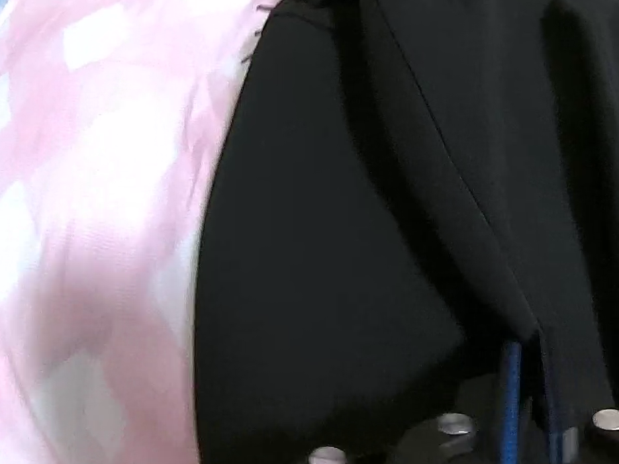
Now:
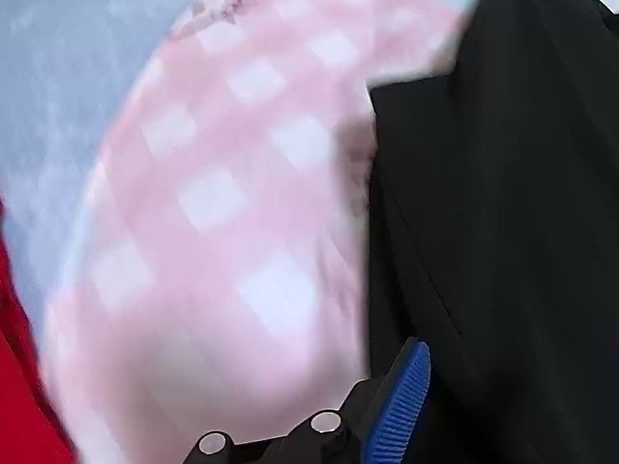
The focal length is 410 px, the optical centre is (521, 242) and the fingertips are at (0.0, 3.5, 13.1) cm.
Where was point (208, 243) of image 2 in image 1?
[75, 79]
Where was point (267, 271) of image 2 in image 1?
[124, 114]
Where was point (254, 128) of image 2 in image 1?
out of view
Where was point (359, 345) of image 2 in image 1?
[199, 208]
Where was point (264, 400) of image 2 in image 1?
[80, 278]
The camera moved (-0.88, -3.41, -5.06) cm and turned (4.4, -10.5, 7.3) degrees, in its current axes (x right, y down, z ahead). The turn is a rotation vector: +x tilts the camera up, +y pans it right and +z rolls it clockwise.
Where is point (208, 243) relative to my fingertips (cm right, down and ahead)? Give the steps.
In image 1: (75, 79)
Lens distortion: too large to triangulate
Depth ~ 15.5 cm
Right of the camera ~ -15.1 cm
Down from the camera ~ 0.0 cm
Offset = (right, down, depth) - fingertips = (-15.1, 0.0, 15.5) - (0.0, 3.5, 13.1) = (-15.1, -3.5, 2.4) cm
Between the fingers? no
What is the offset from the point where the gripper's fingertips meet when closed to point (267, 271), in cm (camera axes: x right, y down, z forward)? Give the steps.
In image 1: (124, 114)
Lens distortion: too large to triangulate
Depth ~ 16.5 cm
Right of the camera ~ -11.9 cm
Down from the camera ~ 1.3 cm
Offset = (right, down, depth) - fingertips = (-11.9, 1.3, 16.5) - (0.0, 3.5, 13.1) = (-11.9, -2.2, 3.4) cm
Between the fingers? no
